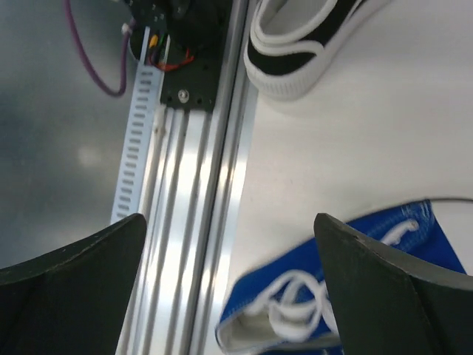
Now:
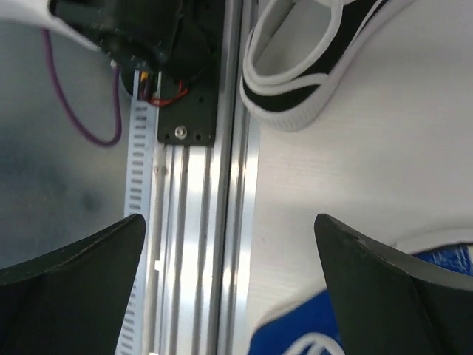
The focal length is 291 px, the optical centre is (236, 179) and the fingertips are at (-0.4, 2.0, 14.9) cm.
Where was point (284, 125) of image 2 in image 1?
[281, 91]
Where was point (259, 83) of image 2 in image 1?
[264, 42]
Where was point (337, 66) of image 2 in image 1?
[332, 41]
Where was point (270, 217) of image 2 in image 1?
[260, 180]
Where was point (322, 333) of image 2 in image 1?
[301, 269]
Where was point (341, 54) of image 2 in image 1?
[337, 28]
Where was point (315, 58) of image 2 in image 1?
[316, 25]
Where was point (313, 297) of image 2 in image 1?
[296, 247]
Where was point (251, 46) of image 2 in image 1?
[260, 11]
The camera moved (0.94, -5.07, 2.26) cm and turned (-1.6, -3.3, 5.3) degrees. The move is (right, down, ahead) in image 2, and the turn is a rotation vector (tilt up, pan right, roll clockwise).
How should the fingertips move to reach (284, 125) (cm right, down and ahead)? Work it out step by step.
Match in image 1: (281, 91)
Lens distortion: small
With the camera's turn undone = (281, 91) rotated by (1.6, 3.3, -5.3) degrees = (290, 76)
Parallax in y = 76 - 125 = -49 px
Pixels from centre = 76 - 179 = -103 px
Depth = (focal length * move down - pixels from centre * move ahead) / parallax = (291 * (-5.07) - (-103) * 2.26) / (-49) = (-1475.37 - (-232.78)) / (-49) = -1242.59 / (-49) = 25.4 cm
Right of the camera = (x - centre x) * depth / focal length = (284 - 236) * 25.4 / 291 = 4.2 cm
Down from the camera = (y - centre y) * depth / focal length = (125 - 179) * 25.4 / 291 = -4.7 cm
Offset = (right, down, depth) - fingertips = (4.2, -4.7, 25.4) - (-0.4, 2.0, 14.9) = (4.6, -6.7, 10.5) cm
Between the fingers? no
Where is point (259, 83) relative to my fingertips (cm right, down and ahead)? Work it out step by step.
Match in image 1: (264, 42)
Lens distortion: small
With the camera's turn undone = (264, 42) rotated by (1.6, 3.3, -5.3) degrees = (268, 28)
Parallax in y = 28 - 83 = -55 px
Pixels from centre = 28 - 179 = -151 px
Depth = (focal length * move down - pixels from centre * move ahead) / parallax = (291 * (-5.07) - (-151) * 2.26) / (-55) = (-1475.37 - (-341.26)) / (-55) = -1134.11 / (-55) = 20.6 cm
Right of the camera = (x - centre x) * depth / focal length = (259 - 236) * 20.6 / 291 = 1.6 cm
Down from the camera = (y - centre y) * depth / focal length = (83 - 179) * 20.6 / 291 = -6.8 cm
Offset = (right, down, depth) - fingertips = (1.6, -6.8, 20.6) - (-0.4, 2.0, 14.9) = (2.0, -8.8, 5.7) cm
Between the fingers? no
